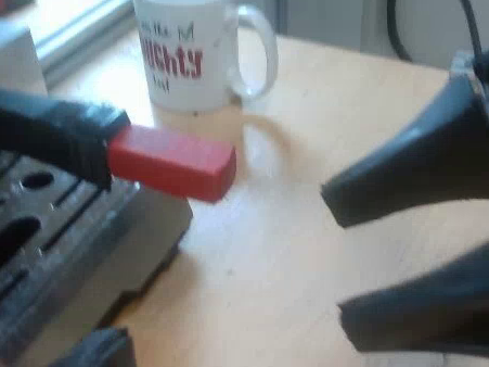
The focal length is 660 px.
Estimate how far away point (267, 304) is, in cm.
40.1
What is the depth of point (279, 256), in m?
0.432
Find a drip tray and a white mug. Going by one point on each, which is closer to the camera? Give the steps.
Drip tray: at (59, 250), depth ≈ 34.9 cm
White mug: at (189, 14), depth ≈ 49.9 cm
Depths: 34.9 < 49.9
Closer to the camera: drip tray
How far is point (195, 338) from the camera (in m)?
0.380
